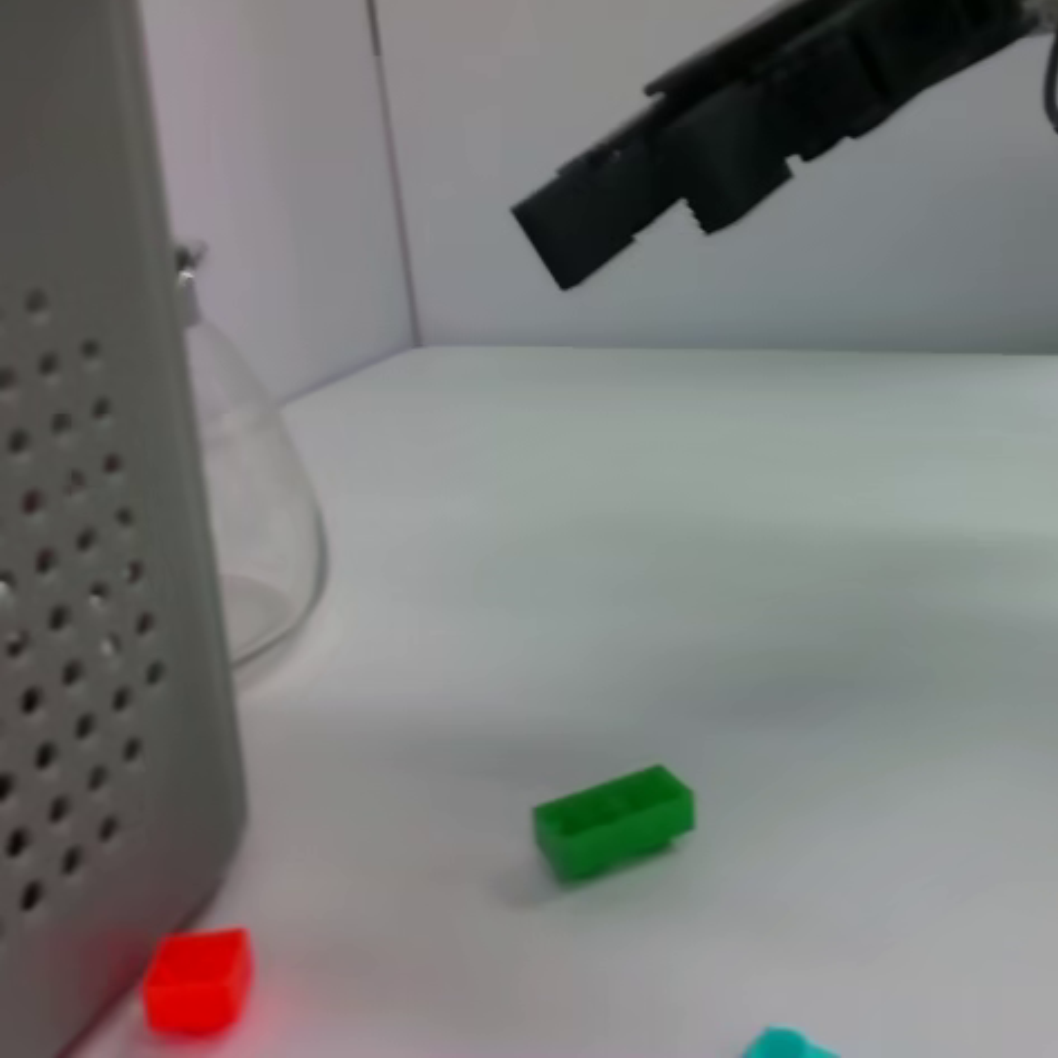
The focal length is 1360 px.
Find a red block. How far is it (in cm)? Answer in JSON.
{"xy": [200, 983], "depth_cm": 24.2}
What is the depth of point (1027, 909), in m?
0.27
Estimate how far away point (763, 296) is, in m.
0.75
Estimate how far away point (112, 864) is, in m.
0.24
